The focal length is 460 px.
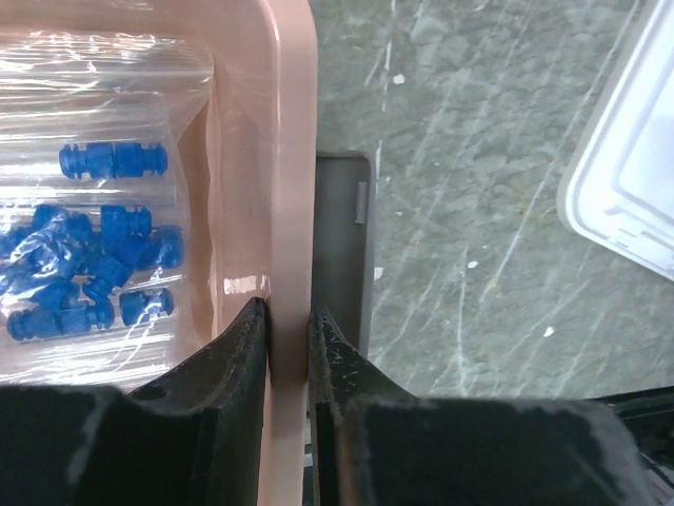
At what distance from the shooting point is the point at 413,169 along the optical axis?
30.2 cm

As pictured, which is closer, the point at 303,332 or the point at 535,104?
the point at 303,332

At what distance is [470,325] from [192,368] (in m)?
0.299

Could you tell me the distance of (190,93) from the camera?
0.580 ft

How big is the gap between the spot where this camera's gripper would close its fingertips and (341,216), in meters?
0.034

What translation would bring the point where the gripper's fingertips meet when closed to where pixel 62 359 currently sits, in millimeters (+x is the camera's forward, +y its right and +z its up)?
(24, -94, -24)

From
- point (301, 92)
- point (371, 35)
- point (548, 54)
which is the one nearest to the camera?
point (301, 92)

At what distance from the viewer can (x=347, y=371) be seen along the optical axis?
88 millimetres

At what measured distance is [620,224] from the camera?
0.362m

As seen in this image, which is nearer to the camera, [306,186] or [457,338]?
[306,186]

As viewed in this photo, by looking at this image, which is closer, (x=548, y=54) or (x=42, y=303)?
(x=42, y=303)

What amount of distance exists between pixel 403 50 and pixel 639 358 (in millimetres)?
367

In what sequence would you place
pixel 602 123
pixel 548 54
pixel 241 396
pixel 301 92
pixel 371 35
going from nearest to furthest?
pixel 241 396 < pixel 301 92 < pixel 371 35 < pixel 548 54 < pixel 602 123

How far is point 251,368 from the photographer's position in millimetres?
94

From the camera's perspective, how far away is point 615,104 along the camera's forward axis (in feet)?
1.096

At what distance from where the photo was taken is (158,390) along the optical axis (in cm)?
7.5

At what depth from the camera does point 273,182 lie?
0.398ft

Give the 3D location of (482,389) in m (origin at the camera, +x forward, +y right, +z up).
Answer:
(0.378, 0.119, -0.112)

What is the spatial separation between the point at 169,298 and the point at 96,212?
0.044m

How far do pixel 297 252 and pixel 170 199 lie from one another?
0.261 feet

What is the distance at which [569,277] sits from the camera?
379mm

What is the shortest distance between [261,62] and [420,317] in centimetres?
25.2

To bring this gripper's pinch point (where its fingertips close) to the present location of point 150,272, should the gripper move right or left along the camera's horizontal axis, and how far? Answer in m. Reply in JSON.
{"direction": "left", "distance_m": 0.060}

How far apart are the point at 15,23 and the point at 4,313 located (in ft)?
0.367

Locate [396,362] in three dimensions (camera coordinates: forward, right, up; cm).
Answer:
(33.9, 4.4, -8.1)

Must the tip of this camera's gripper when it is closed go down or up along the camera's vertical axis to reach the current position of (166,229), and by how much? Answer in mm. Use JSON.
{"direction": "up", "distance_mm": 28}

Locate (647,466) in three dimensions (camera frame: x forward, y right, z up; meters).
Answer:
(0.482, 0.319, -0.220)
